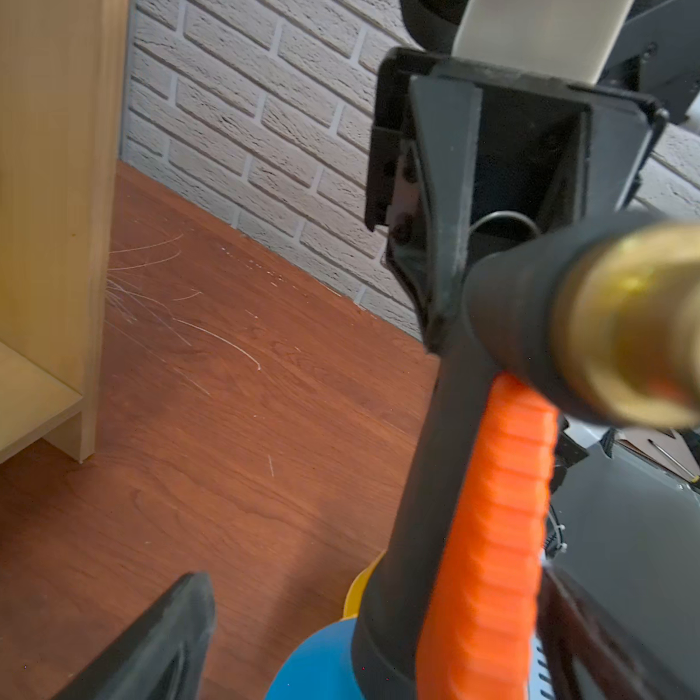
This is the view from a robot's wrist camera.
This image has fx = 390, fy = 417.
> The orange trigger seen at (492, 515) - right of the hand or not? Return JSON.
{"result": true}
